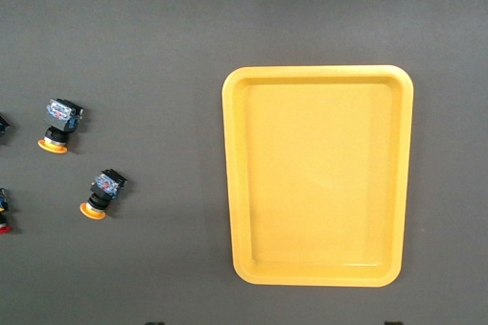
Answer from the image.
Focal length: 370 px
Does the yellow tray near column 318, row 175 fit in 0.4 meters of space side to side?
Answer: yes
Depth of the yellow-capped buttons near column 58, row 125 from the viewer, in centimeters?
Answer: 56.0 centimeters
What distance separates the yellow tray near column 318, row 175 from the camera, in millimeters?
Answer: 573 millimeters
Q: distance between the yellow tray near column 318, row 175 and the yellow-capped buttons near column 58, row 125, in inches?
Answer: 16.0 inches
